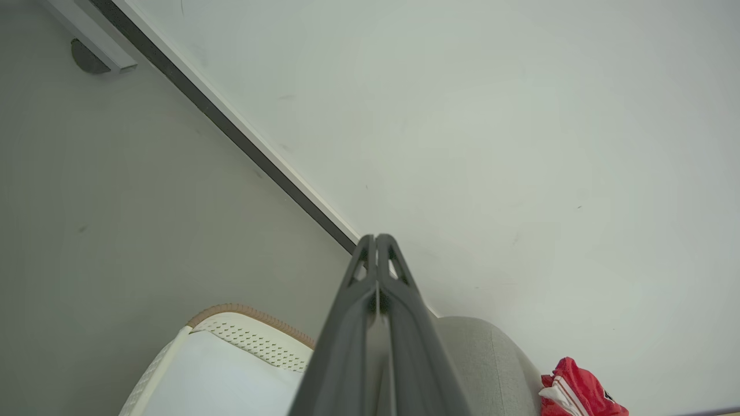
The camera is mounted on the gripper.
If I'm looking through this camera, how far away is the surface at [325, 41]?
=> 54.5 centimetres
Depth reading at the surface at [457, 326]?
=> 65.7 centimetres
What's the spatial distance between the surface at [165, 141] and the surface at [171, 18]?
=> 25.4 centimetres
